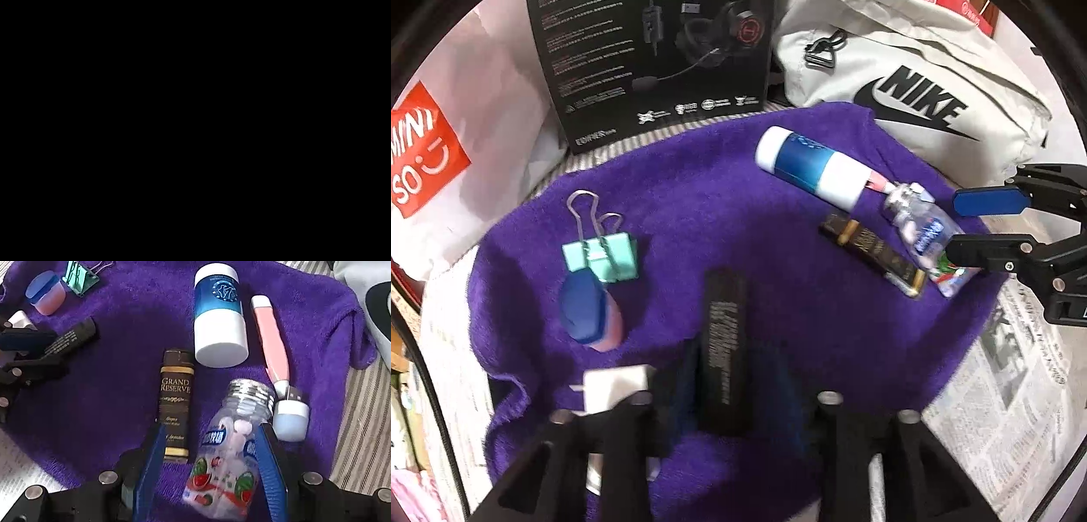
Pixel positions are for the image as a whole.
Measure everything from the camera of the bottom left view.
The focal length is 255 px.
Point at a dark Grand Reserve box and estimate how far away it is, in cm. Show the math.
Location: (175, 406)
Edge pixels: (158, 404), (190, 406)
Size in the image = √((190 - 158)² + (406 - 404)²) = 32 px
Physical size ≈ 2.1 cm
Distance from the camera = focal length × physical size / size in the image = 255 × 2.1 / 32 = 16.7 cm
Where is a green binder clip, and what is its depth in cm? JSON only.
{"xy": [79, 277], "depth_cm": 21.4}
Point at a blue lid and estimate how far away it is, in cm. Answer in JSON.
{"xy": [42, 289], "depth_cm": 18.6}
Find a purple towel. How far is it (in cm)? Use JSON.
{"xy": [122, 315], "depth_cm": 20.9}
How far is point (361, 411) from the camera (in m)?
0.176
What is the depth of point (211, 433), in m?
0.140
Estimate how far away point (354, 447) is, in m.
0.163
